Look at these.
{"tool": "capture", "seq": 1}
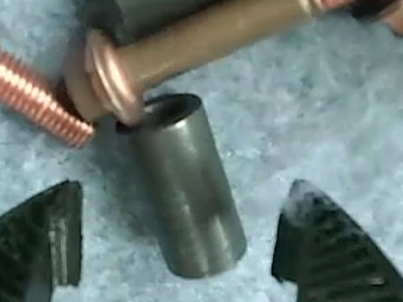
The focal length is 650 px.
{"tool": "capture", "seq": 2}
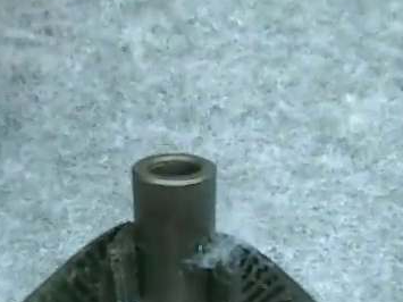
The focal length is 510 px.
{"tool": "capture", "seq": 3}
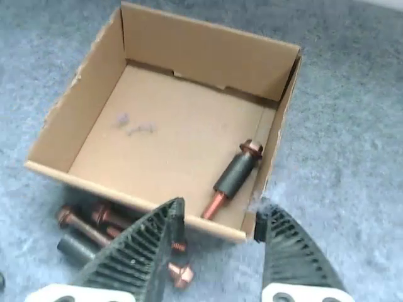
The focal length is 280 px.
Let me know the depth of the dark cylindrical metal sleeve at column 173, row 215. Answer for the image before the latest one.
106 millimetres
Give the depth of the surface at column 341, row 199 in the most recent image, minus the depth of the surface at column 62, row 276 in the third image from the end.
111 millimetres
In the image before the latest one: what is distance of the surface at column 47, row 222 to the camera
156 millimetres
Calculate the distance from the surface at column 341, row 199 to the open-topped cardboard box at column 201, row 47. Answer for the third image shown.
165 millimetres
